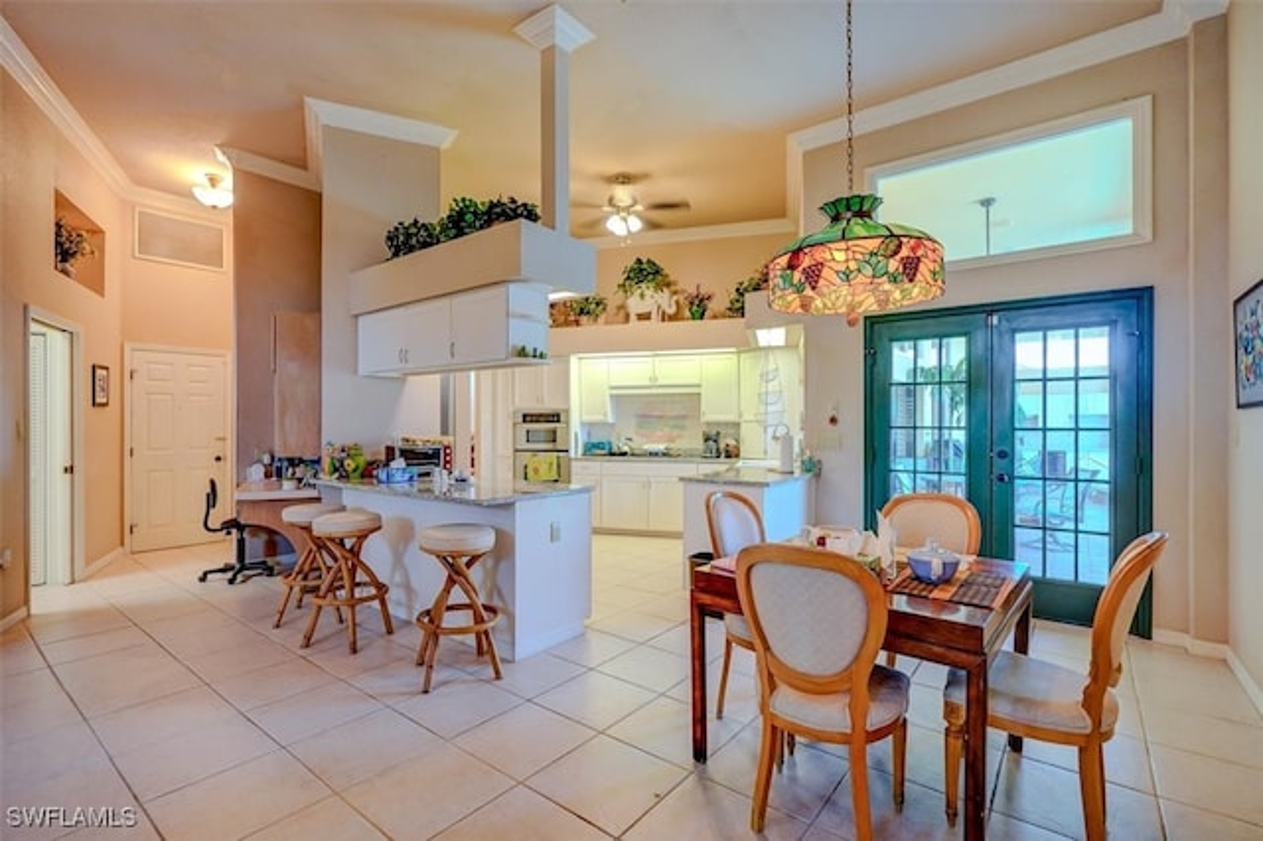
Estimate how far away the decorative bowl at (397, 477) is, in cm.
418.0
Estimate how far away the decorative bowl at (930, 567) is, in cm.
223.4
